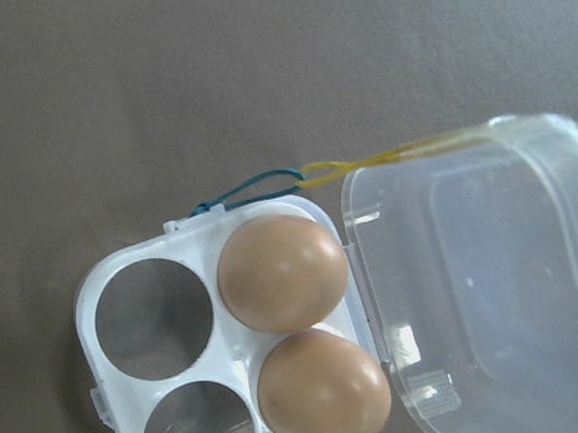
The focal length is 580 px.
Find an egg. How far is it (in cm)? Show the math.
Location: (282, 267)
Edge pixels: (217, 274), (347, 274)
Size in pixels = 347 - 217 = 130 px
Physical size: about 4.4 cm
Distance from the camera = focal length * physical size / size in pixels = 580 * 4.4 / 130 = 19.6 cm
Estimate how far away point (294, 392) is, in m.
0.200
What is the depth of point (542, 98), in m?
0.300
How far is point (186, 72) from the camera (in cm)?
23.4
